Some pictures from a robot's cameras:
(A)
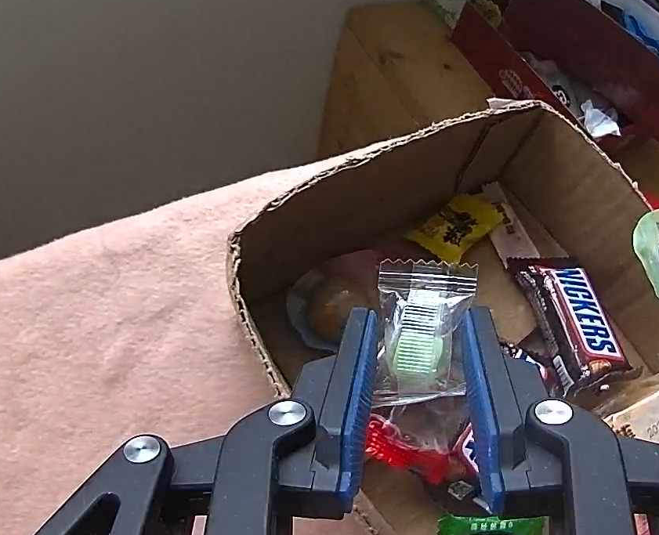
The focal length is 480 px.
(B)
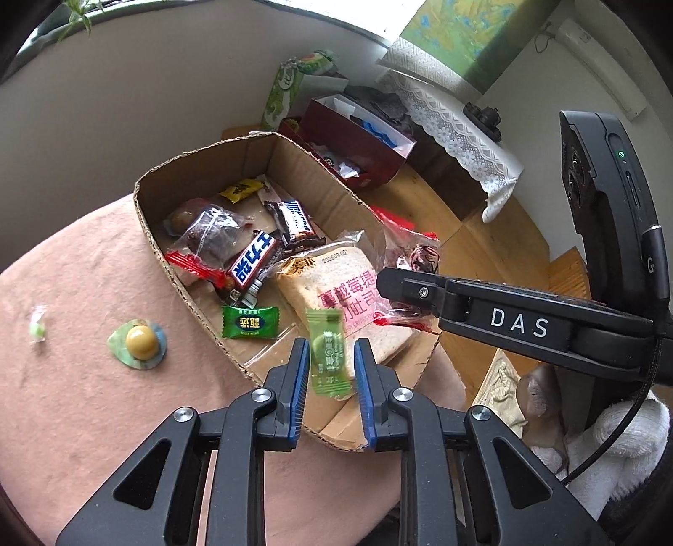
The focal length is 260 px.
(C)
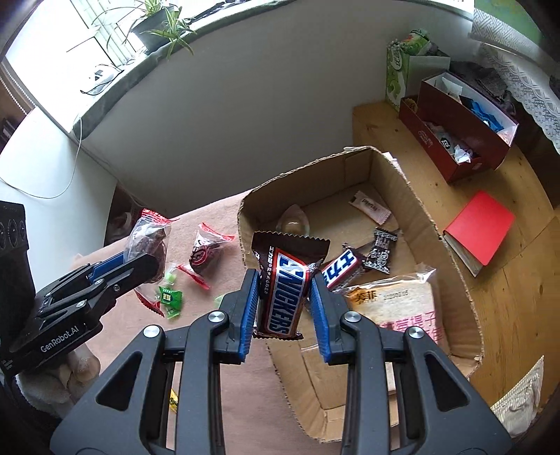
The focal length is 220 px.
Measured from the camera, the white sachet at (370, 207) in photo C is 24 cm away.
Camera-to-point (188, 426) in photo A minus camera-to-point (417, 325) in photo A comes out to 6 cm.
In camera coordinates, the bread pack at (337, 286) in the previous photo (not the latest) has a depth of 21 cm.
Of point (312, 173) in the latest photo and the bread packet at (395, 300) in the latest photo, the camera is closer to the bread packet at (395, 300) in the latest photo.
